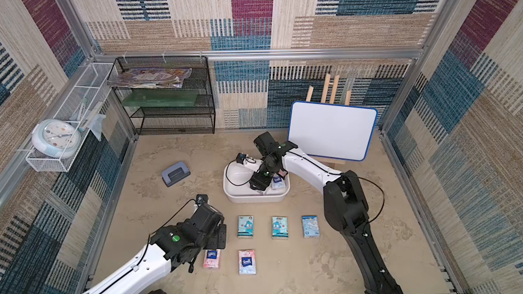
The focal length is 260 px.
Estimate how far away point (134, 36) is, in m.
0.91
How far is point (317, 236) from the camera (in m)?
0.90
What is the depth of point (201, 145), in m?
1.18
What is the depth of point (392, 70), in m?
1.04
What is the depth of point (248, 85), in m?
1.09
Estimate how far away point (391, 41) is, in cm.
95.1
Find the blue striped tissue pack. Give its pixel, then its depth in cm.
(310, 226), 90.4 cm
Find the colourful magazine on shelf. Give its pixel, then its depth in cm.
(160, 77), 87.2 cm
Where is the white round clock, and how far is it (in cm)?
(58, 138), 68.4 cm
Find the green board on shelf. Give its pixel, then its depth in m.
(134, 97), 1.031 m
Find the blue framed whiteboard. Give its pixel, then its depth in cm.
(343, 131), 94.9 cm
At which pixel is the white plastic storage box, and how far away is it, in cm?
(238, 188), 101.6 cm
